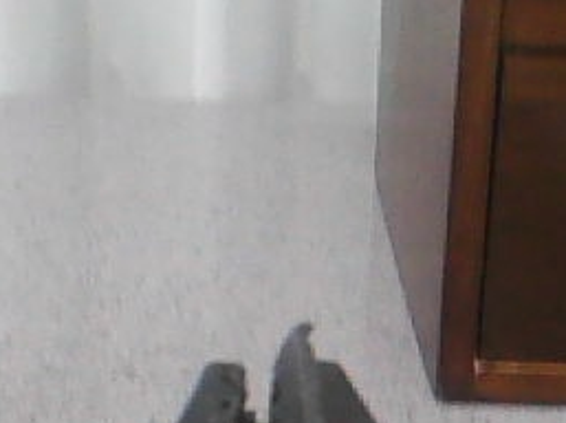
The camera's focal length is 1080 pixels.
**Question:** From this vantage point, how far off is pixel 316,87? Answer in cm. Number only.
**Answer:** 78.4

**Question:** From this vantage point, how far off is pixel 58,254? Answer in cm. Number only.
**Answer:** 47.9

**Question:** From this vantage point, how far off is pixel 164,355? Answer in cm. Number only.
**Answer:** 38.4

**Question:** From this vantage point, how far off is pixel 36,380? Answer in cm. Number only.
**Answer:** 36.7

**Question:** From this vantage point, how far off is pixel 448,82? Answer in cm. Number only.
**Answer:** 34.4

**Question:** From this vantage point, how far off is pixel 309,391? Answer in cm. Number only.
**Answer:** 11.3

